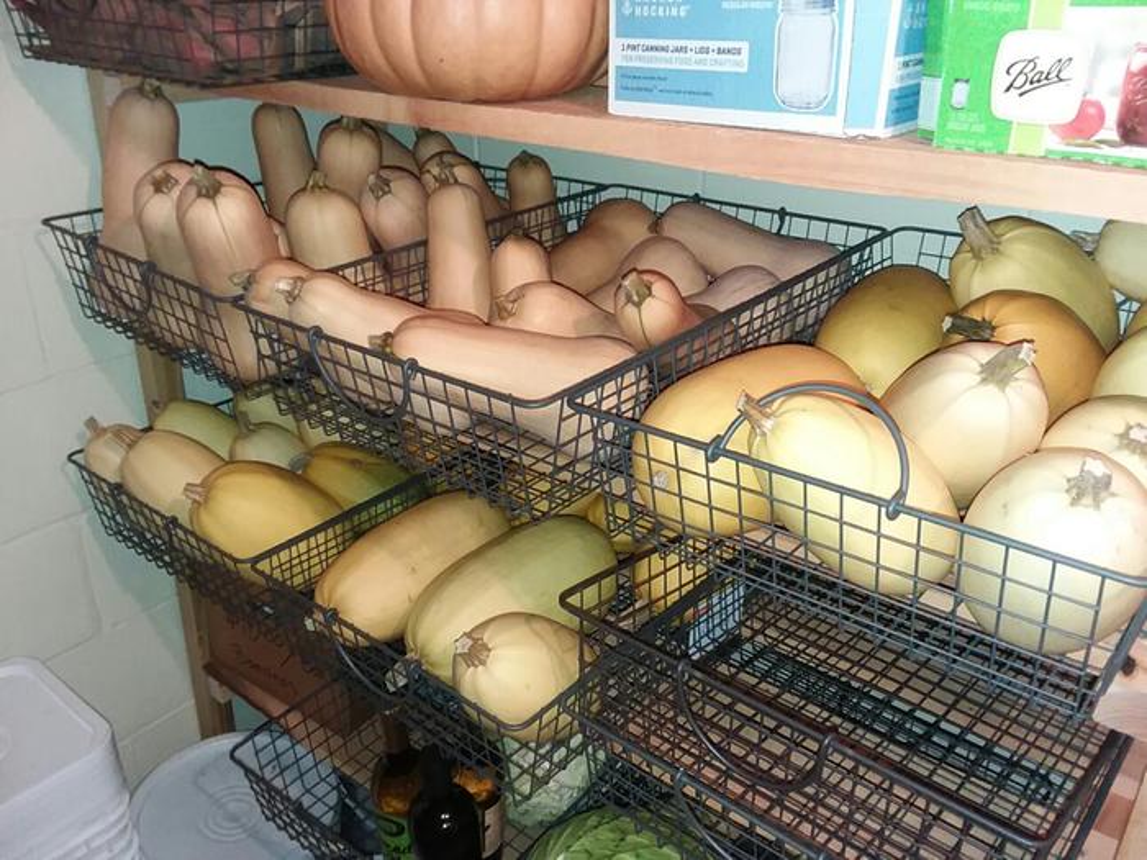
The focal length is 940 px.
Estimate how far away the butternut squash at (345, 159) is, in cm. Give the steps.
Edges: (355, 117), (355, 201)
Actual size ≈ 10.0 cm
Apparent size = 201 - 117 = 84 px
Depth = focal length · actual size / apparent size = 940 · 10.0 / 84 = 111.9 cm
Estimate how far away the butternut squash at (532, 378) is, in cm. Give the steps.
Edges: (388, 350), (645, 379)
Actual size ≈ 20.6 cm
Apparent size = √((645 - 388)² + (379 - 350)²) = 259 px
Depth = focal length · actual size / apparent size = 940 · 20.6 / 259 = 74.8 cm
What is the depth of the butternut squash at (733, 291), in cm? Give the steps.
Edges: (693, 305), (768, 271)
Actual size ≈ 7.8 cm
Apparent size = √((768 - 693)² + (305 - 271)²) = 82 px
Depth = focal length · actual size / apparent size = 940 · 7.8 / 82 = 89.4 cm
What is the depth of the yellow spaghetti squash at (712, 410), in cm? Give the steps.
Edges: (803, 345), (672, 529)
Actual size ≈ 15.6 cm
Apparent size = √((803 - 672)² + (529 - 345)²) = 226 px
Depth = focal length · actual size / apparent size = 940 · 15.6 / 226 = 64.9 cm
